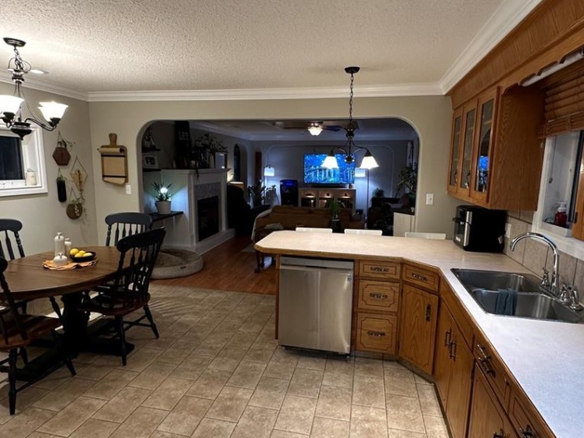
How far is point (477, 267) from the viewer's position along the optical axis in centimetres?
237

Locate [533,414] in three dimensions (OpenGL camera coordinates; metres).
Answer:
(0.71, -0.57, -1.02)

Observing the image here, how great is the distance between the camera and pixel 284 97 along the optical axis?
12.8 ft

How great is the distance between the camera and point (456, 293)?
1912 mm

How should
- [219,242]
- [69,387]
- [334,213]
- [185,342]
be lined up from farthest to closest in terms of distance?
1. [219,242]
2. [334,213]
3. [185,342]
4. [69,387]

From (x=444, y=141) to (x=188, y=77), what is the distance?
2.65 metres

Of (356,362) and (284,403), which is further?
(356,362)

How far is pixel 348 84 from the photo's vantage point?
11.7 ft

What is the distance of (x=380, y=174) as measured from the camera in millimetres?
10833

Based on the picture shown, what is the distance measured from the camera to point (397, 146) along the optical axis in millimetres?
10598

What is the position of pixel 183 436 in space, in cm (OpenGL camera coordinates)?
(-63, -125, -202)

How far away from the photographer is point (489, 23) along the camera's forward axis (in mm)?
2051

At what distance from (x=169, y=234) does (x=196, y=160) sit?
55.2 inches

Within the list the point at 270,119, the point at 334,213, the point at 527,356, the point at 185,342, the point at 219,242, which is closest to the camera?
the point at 527,356

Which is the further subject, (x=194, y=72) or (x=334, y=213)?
(x=334, y=213)

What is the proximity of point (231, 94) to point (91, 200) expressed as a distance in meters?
2.27

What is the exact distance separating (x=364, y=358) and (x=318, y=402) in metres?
0.70

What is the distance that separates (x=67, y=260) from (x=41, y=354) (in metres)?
0.79

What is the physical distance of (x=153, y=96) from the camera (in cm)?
417

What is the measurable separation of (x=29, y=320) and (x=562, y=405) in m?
2.95

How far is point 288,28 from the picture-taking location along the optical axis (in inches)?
86.7

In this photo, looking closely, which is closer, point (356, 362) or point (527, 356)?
point (527, 356)

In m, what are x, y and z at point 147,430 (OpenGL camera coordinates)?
(-0.85, -1.24, -2.06)
